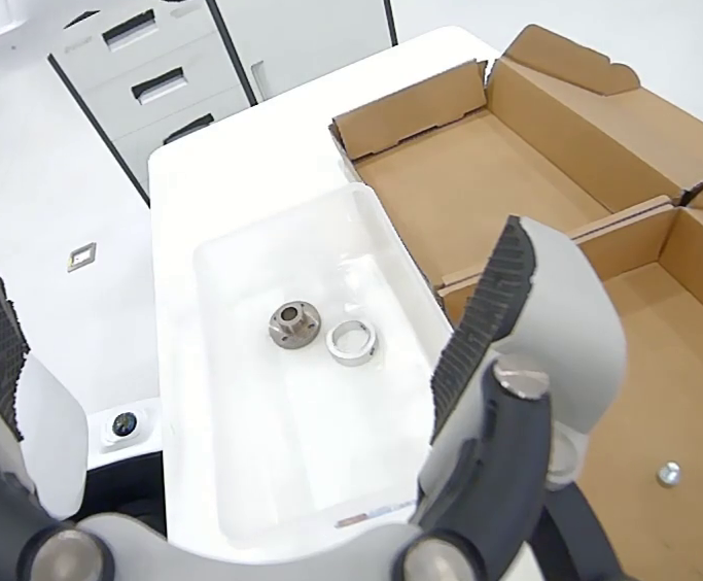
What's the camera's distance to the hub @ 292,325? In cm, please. About 51.0 centimetres.
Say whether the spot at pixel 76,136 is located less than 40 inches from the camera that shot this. Nope.
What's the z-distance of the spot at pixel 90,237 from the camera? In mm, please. About 1836 millimetres.
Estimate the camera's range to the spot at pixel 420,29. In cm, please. About 226.7 centimetres.
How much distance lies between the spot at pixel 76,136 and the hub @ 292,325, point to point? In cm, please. About 259.6 centimetres.
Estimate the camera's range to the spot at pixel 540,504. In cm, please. About 7.4 centimetres.
